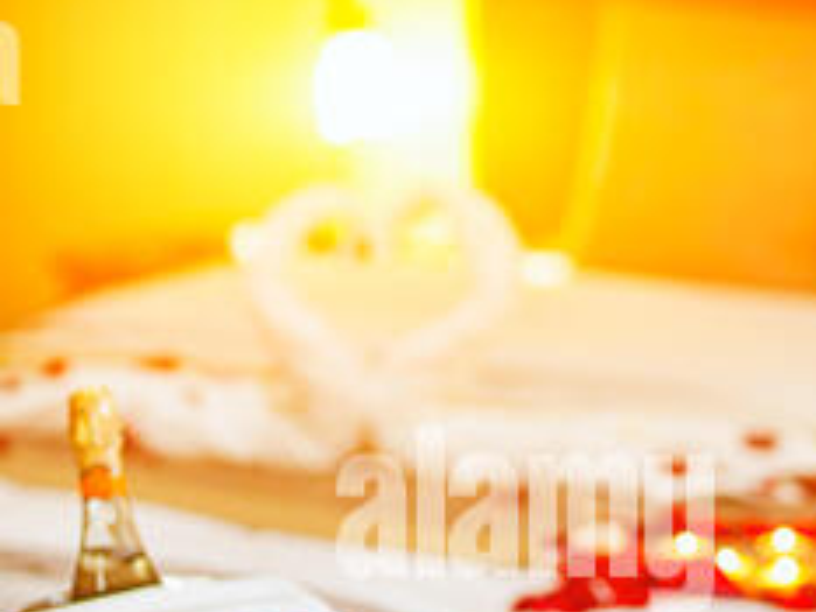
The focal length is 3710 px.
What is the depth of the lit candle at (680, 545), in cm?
330.1
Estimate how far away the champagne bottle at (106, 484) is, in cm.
264.6
